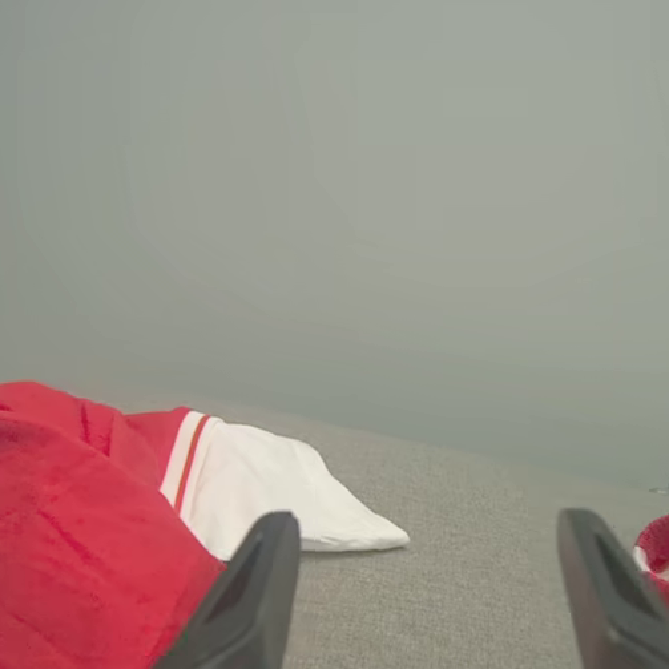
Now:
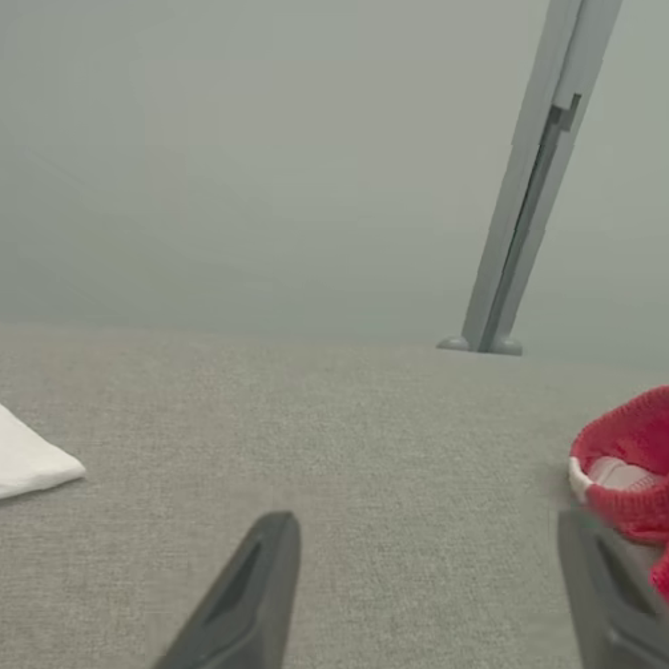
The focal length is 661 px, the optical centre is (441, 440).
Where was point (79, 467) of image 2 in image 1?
[405, 537]
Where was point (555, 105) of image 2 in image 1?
out of view
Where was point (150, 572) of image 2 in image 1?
[460, 627]
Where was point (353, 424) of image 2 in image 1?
hidden
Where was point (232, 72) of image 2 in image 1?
[507, 252]
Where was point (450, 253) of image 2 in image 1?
out of view
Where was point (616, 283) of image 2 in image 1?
out of view
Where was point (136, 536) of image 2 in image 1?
[446, 598]
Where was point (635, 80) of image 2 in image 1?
out of view
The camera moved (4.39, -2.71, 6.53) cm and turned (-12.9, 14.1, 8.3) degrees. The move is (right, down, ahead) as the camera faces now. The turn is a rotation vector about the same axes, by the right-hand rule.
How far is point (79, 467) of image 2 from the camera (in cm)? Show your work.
Match in image 1: (405, 537)
Lens distortion: small
Corrected for the turn = (405, 537) rotated by (12.9, -14.1, -8.3) degrees = (241, 405)
Disparity in x = 241 - 79 = 162 px
Pixels from centre = 241 - 441 = -200 px
Depth = (focal length * move right - pixels from centre * move ahead) / disparity = (661 * 4.39 - (-200) * 6.53) / 162 = (2901.79 - (-1306)) / 162 = 4207.79 / 162 = 26.0 cm
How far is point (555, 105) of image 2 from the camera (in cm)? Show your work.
Match in image 1: out of view, so can't triangulate
Estimated depth ≈ 63.2 cm
